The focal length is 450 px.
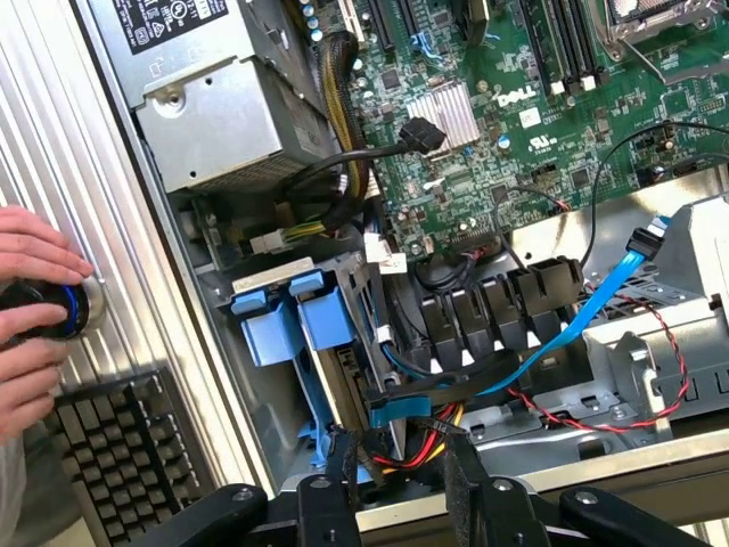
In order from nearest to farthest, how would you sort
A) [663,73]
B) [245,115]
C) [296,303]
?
[245,115], [296,303], [663,73]

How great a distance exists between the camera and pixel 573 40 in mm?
306

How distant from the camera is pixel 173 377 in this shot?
0.42 meters

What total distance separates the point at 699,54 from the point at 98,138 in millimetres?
479

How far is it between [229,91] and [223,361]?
130 mm

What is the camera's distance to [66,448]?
41.1 centimetres

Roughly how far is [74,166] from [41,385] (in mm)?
194

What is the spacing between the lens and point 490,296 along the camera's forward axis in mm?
278

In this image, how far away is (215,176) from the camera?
214mm

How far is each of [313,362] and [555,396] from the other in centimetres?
15.4

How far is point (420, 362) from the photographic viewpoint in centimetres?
28.5

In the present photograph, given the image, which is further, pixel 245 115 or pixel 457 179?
pixel 457 179

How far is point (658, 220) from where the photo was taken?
23.0cm

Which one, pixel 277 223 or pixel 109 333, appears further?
pixel 109 333

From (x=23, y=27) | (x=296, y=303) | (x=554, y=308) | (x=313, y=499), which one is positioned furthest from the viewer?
(x=23, y=27)

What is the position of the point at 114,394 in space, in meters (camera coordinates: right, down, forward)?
(-0.219, 0.102, 0.390)

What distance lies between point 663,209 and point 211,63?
0.33m

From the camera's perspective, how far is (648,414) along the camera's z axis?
8.47 inches

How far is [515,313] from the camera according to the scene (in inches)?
10.93

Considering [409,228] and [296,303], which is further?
[409,228]

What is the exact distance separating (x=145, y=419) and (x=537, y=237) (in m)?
0.37

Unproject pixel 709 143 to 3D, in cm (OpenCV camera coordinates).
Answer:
(24.4, -9.6, 31.3)

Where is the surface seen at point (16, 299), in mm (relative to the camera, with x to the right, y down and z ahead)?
(-285, 17, 363)
